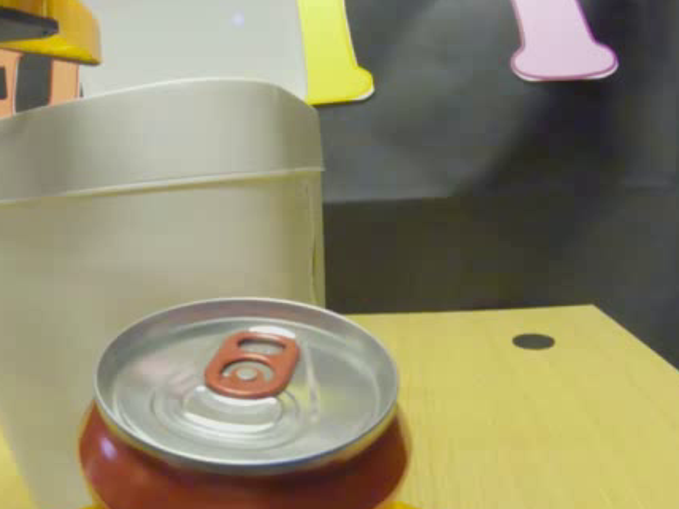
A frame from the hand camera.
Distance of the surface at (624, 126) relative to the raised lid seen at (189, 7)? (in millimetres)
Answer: 614
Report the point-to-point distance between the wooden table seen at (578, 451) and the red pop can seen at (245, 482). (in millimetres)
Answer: 373
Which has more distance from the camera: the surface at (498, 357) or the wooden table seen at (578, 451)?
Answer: surface at (498, 357)
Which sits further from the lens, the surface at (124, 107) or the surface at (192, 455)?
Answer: surface at (124, 107)
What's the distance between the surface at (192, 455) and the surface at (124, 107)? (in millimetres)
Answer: 161
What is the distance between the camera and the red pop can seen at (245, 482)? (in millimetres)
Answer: 72
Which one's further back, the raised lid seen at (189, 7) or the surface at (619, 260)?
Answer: surface at (619, 260)
